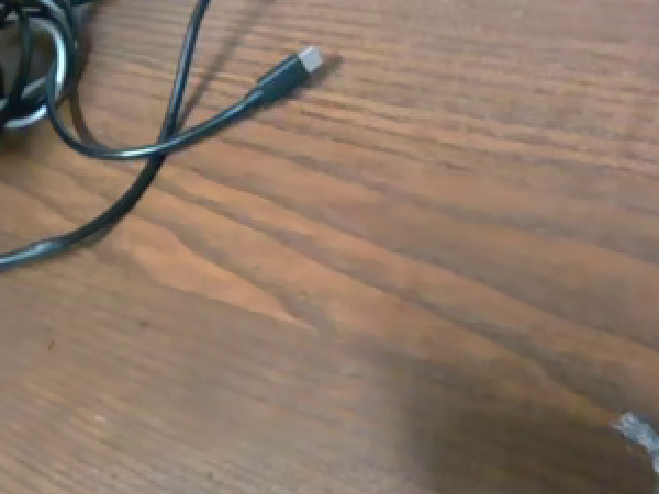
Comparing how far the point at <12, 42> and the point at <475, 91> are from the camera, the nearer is the point at <475, 91>.
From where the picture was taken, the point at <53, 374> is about 24.6cm away.
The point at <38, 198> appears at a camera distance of 29.1cm.
